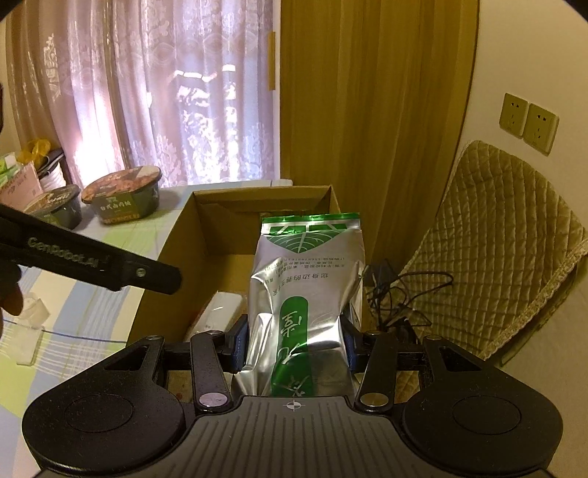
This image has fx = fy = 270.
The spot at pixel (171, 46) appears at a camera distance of 1.00 m.
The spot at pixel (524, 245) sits 0.39 m from the camera.
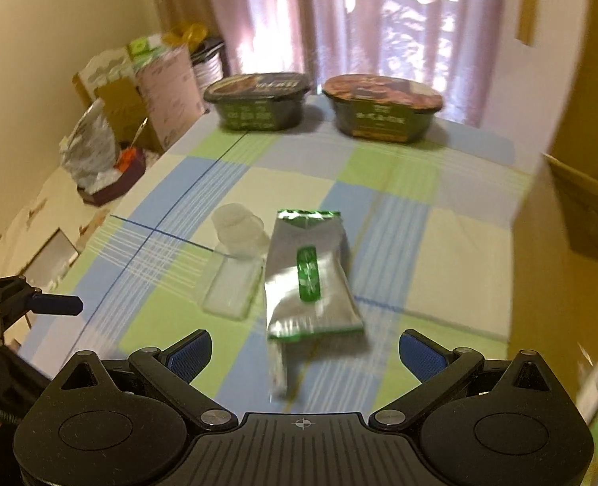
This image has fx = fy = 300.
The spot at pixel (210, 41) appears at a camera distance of 1.23 m.
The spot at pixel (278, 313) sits 0.25 m from the camera.
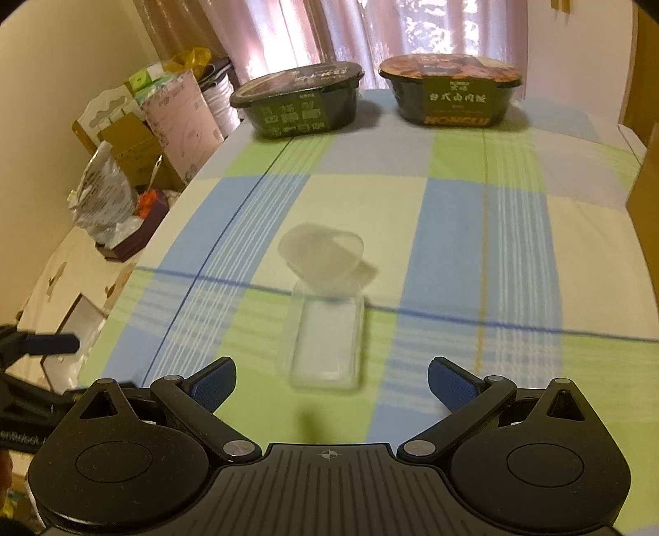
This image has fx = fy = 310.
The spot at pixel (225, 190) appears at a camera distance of 0.40 m.
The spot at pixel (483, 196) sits 0.29 m from the camera.
